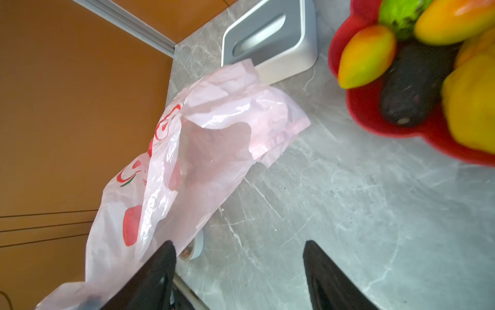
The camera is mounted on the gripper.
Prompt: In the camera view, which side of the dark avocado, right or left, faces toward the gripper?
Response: left

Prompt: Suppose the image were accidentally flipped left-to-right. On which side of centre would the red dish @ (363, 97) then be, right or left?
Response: left

